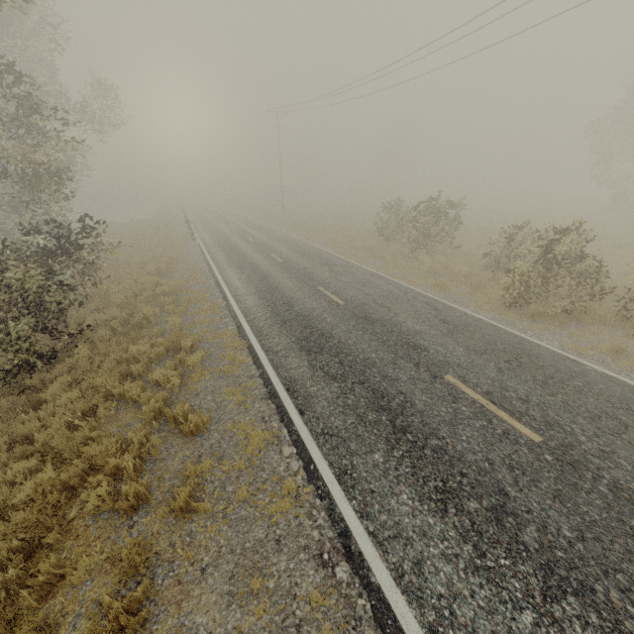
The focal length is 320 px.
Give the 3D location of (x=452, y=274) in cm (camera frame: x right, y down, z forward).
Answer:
(660, -205, 1547)

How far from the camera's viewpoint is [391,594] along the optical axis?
3.73 metres

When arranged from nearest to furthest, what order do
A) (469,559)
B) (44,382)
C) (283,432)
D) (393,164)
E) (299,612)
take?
(299,612), (469,559), (283,432), (44,382), (393,164)

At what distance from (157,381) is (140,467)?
8.98ft

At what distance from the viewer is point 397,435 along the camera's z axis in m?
5.87

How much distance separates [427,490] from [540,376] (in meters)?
4.46

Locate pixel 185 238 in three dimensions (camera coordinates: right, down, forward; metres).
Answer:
(-11.67, -7.00, 28.19)

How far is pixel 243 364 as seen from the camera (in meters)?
8.75

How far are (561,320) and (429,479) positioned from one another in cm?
810

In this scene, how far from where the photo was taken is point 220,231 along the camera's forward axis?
29391 millimetres

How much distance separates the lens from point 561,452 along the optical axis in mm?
5336

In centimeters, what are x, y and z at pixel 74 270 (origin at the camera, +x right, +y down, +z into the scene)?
(-817, -155, 1069)

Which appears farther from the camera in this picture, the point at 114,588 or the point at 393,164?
the point at 393,164

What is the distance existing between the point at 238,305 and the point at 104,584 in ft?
30.0

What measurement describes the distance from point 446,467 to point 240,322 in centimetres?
784

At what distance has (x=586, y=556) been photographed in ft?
12.9

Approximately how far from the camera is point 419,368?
7777mm

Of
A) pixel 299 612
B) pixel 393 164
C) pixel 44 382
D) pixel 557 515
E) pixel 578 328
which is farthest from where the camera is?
pixel 393 164

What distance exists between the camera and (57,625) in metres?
3.77

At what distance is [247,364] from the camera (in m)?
8.70

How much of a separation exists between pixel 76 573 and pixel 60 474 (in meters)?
1.79

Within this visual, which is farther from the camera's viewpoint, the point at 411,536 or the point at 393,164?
the point at 393,164

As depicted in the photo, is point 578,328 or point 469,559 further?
point 578,328
